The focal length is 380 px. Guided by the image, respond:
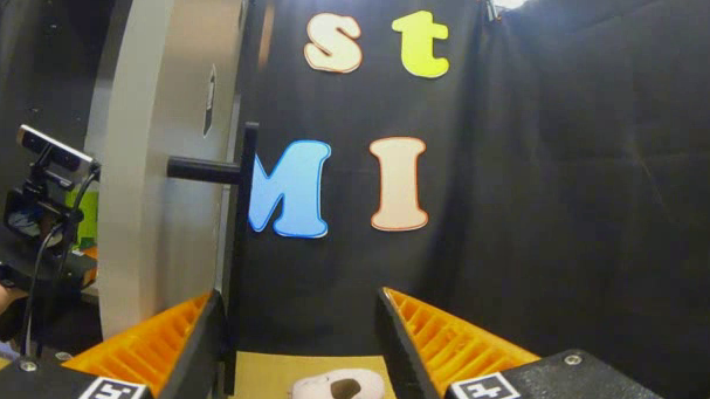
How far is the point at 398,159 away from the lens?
958 millimetres

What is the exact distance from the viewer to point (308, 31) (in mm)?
952

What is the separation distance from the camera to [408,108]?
97.6 centimetres

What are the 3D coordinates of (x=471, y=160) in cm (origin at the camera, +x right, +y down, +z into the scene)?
(32.1, -10.7, 98.3)

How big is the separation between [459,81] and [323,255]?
666 millimetres

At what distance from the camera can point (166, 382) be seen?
80 millimetres

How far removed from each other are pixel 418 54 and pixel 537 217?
1.999 ft

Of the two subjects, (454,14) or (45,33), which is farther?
(454,14)

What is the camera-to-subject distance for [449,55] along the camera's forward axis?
1015 mm

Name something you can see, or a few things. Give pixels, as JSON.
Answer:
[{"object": "handle", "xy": [245, 213]}, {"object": "door", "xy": [179, 144]}]

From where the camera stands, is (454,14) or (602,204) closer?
(602,204)

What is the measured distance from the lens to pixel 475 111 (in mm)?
1000

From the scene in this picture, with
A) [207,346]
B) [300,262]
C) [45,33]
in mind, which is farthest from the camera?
[300,262]

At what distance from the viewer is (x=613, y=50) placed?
658 millimetres

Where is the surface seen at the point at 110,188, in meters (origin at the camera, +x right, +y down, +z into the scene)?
(-0.069, 0.000, 0.091)

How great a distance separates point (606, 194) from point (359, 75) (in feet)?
2.359

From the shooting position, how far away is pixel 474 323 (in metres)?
0.877

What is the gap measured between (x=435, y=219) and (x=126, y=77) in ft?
3.036
